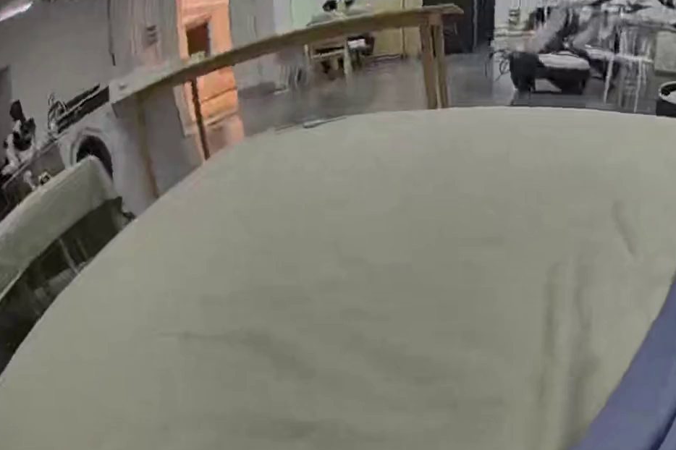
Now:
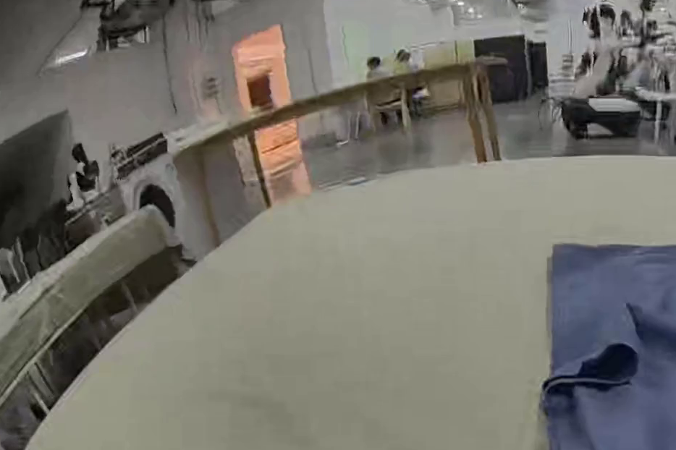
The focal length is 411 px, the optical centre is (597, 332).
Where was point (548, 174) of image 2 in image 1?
[517, 121]
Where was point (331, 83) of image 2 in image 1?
[275, 29]
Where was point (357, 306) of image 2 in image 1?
[337, 242]
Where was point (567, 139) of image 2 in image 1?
[513, 93]
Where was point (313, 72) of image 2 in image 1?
[255, 19]
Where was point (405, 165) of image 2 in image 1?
[346, 115]
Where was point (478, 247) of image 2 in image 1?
[456, 188]
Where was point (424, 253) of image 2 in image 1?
[400, 192]
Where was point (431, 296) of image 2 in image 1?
[416, 232]
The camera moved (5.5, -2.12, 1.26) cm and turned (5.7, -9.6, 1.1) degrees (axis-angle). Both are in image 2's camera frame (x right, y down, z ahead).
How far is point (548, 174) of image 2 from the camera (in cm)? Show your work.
Match in image 1: (517, 121)
Lens distortion: too large to triangulate
Depth ≈ 78.3 cm
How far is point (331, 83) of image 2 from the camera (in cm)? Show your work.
Match in image 1: (275, 29)
Lens distortion: too large to triangulate
Depth ≈ 468.5 cm
